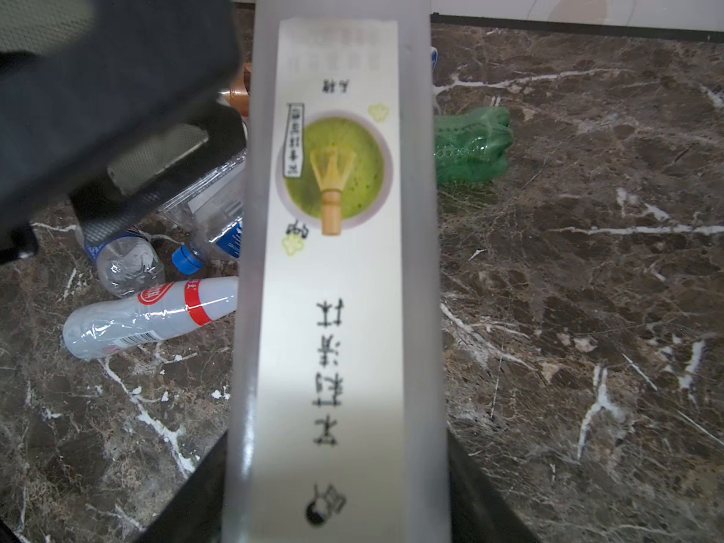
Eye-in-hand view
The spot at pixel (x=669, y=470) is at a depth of 10 in.
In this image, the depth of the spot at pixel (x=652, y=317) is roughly 11 in.
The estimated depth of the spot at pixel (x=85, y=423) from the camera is 13 in.
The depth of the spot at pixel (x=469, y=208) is 13 in.
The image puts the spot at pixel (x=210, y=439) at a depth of 12 in.
